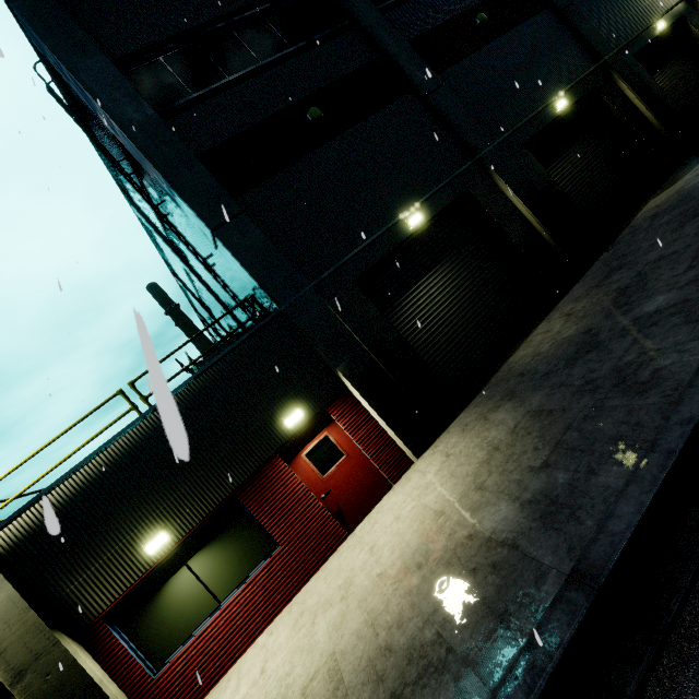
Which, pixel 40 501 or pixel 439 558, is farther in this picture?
pixel 40 501

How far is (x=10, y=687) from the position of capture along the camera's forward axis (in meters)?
5.95

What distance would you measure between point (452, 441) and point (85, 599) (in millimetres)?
7853

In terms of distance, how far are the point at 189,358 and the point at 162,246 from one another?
780 centimetres

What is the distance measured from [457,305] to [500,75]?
8.72 metres

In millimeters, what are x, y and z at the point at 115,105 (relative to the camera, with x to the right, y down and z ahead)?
(-5713, -5953, 8523)

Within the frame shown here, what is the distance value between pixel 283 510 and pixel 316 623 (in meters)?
2.27

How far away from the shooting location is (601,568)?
3217mm

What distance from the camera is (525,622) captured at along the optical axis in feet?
11.0

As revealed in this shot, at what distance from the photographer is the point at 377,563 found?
19.8ft

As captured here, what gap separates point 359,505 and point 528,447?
4230 millimetres

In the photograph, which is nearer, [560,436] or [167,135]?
[560,436]

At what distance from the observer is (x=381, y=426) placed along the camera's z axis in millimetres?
8594

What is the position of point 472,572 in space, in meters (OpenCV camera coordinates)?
(1.52, 2.76, 4.32)

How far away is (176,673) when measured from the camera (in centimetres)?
668

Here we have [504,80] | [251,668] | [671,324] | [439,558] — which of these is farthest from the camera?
[504,80]

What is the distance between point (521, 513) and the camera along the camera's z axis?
14.9 ft

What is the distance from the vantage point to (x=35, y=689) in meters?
6.02

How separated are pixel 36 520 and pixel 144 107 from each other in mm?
9534

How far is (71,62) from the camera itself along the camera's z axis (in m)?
8.49

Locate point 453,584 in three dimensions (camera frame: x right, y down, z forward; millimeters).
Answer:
(1308, 2952, 4383)

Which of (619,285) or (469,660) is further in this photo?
(619,285)

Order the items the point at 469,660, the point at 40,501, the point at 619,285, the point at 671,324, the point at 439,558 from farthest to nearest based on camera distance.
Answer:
the point at 619,285 > the point at 40,501 > the point at 671,324 > the point at 439,558 > the point at 469,660
